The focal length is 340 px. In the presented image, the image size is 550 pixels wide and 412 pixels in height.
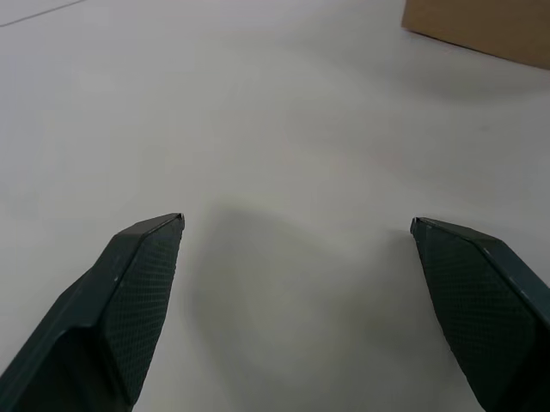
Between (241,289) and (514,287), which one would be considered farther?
(241,289)

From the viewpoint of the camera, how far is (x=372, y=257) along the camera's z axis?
0.103m

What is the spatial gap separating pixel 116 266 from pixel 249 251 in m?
0.050

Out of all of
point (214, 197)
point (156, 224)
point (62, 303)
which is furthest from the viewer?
point (214, 197)

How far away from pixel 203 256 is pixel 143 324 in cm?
4.0

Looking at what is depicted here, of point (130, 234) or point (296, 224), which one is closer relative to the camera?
point (130, 234)

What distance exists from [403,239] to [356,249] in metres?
0.015

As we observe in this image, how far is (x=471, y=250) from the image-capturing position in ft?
0.234

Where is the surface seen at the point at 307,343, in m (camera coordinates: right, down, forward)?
(0.009, 0.038, 0.094)

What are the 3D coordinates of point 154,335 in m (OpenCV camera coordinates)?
(-0.027, 0.029, 0.076)

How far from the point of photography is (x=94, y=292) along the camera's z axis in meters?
0.059

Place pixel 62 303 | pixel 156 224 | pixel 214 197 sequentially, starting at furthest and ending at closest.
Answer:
pixel 214 197
pixel 156 224
pixel 62 303

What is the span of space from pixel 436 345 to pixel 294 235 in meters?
0.051

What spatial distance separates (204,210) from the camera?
120mm

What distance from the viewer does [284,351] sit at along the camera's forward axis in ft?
0.306

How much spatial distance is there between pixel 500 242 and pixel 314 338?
0.174ft

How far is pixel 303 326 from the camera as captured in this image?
0.097 metres

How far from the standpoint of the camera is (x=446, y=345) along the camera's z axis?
0.283 feet

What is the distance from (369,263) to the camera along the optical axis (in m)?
0.103

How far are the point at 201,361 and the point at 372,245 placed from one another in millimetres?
60

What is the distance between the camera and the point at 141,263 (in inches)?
2.73

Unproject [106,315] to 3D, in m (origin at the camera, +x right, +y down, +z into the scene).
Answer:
(-0.028, 0.018, 0.057)

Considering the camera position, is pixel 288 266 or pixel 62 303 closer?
pixel 62 303
